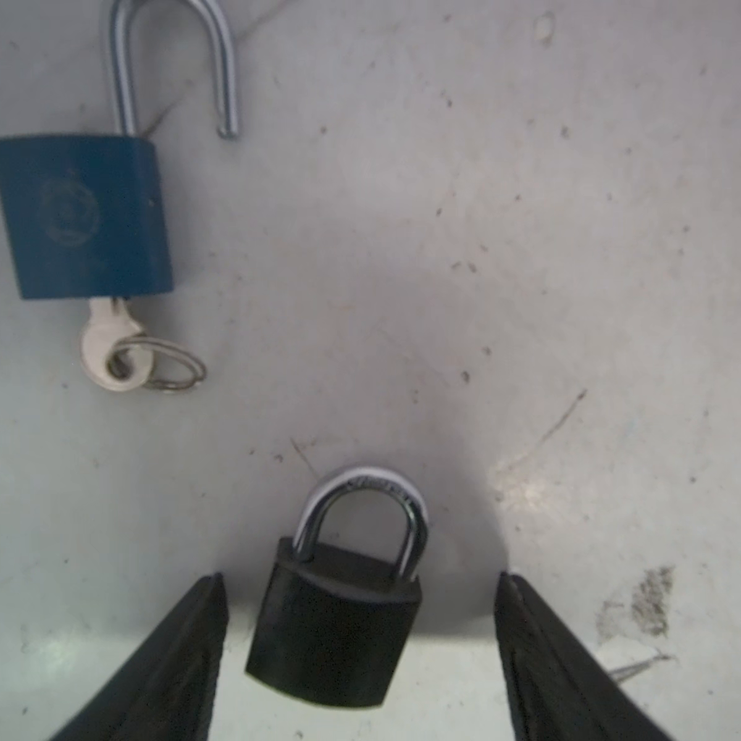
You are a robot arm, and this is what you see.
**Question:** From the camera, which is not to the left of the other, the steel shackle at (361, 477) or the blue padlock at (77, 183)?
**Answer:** the steel shackle

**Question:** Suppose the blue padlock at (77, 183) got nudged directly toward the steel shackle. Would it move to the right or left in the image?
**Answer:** right

